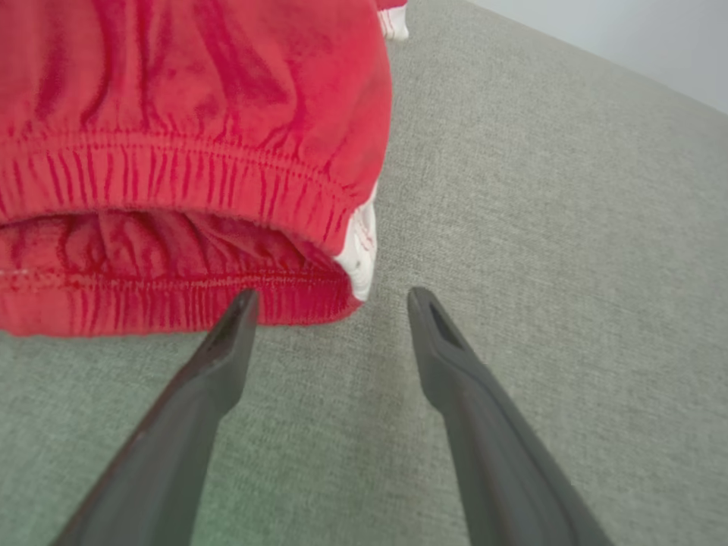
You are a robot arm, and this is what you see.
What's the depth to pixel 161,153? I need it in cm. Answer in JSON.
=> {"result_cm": 7.3}
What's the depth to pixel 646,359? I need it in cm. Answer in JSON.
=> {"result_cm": 14.0}
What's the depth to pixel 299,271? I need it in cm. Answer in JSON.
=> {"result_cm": 11.4}
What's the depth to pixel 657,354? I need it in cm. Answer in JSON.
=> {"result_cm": 14.2}
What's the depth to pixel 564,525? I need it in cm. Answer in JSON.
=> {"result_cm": 5.4}
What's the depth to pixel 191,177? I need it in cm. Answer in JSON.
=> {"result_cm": 7.6}
